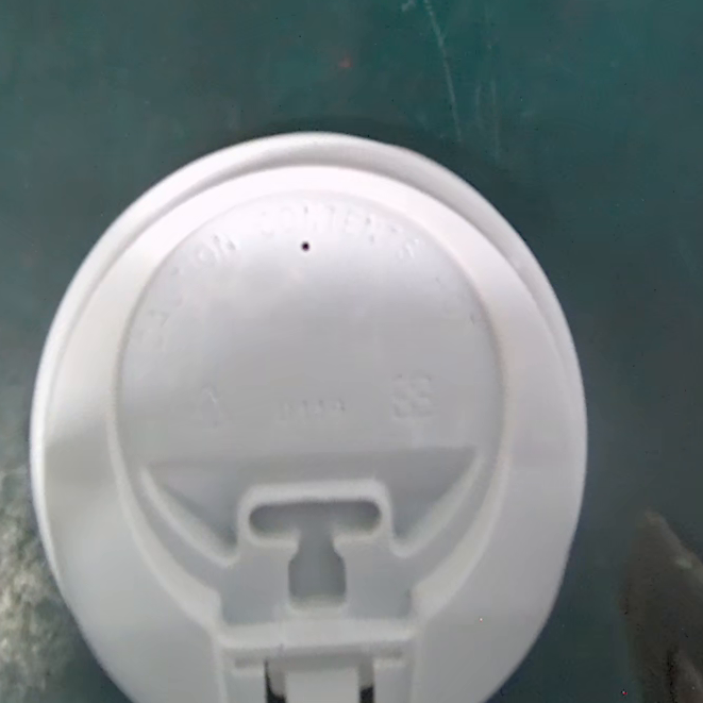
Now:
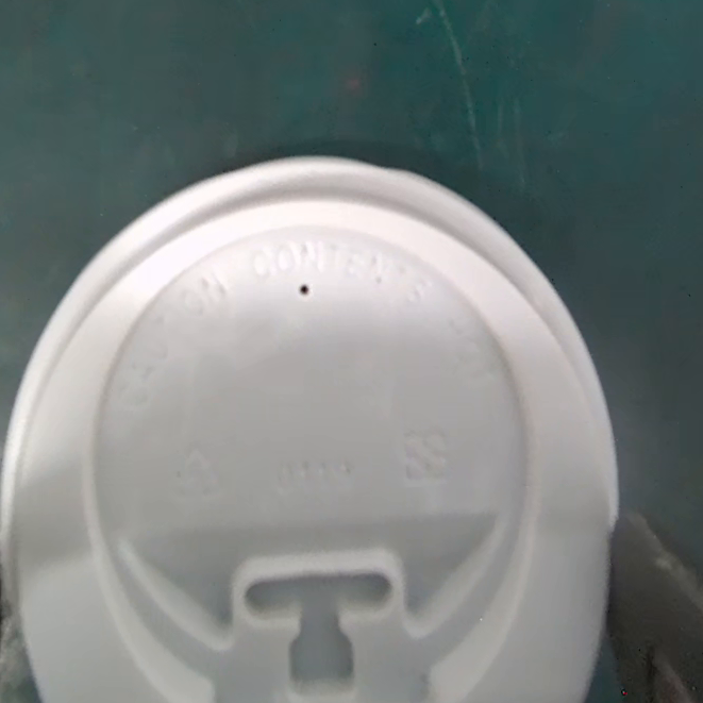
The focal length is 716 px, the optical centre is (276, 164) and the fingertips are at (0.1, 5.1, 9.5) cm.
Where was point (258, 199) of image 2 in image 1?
[263, 167]
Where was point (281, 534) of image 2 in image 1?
[282, 464]
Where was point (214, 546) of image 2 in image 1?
[222, 473]
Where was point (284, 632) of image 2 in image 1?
[284, 551]
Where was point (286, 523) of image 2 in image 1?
[287, 454]
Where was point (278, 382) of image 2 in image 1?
[281, 328]
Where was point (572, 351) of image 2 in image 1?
[545, 305]
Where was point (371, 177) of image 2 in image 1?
[364, 148]
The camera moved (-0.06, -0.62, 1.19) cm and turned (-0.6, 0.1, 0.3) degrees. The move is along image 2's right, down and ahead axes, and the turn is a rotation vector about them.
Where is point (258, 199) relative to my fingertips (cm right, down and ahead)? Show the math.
Match in image 1: (263, 167)
Lens distortion: small
Corrected for the turn = (263, 167) rotated by (0.6, -0.1, -0.3) degrees = (262, 160)
Parallax in y = 160 - 199 = -39 px
Pixels from centre = 160 - 164 = -4 px
Depth = (focal length * move down - pixels from centre * move ahead) / parallax = (716 * (-0.62) - (-4) * 1.19) / (-39) = (-443.92 - (-4.76)) / (-39) = -439.16 / (-39) = 11.3 cm
Right of the camera = (x - centre x) * depth / focal length = (258 - 276) * 11.3 / 716 = -0.3 cm
Down from the camera = (y - centre y) * depth / focal length = (199 - 164) * 11.3 / 716 = 0.6 cm
Offset = (right, down, depth) - fingertips = (-0.3, 0.6, 11.3) - (0.1, 5.1, 9.5) = (-0.4, -4.5, 1.8) cm
If I closed now, would that point be between the fingertips? no
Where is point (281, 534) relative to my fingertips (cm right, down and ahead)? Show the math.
Match in image 1: (282, 464)
Lens distortion: small
Corrected for the turn = (282, 464) rotated by (0.6, -0.1, -0.3) degrees = (282, 455)
Parallax in y = 455 - 534 = -79 px
Pixels from centre = 455 - 164 = 291 px
Depth = (focal length * move down - pixels from centre * move ahead) / parallax = (716 * (-0.62) - 291 * 1.19) / (-79) = (-443.92 - 346.29) / (-79) = -790.21 / (-79) = 10.0 cm
Right of the camera ≈ 0.1 cm
Down from the camera ≈ 4.8 cm
Offset = (right, down, depth) - fingertips = (0.1, 4.8, 10.0) - (0.1, 5.1, 9.5) = (0.0, -0.3, 0.5) cm
If I closed now, would that point be between the fingertips? maybe
